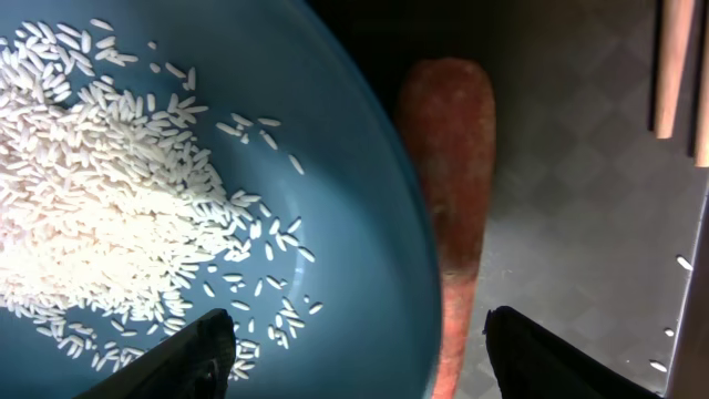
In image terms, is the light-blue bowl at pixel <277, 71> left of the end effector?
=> yes
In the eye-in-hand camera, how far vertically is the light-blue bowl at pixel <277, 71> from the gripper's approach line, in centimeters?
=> up by 6.0 centimetres
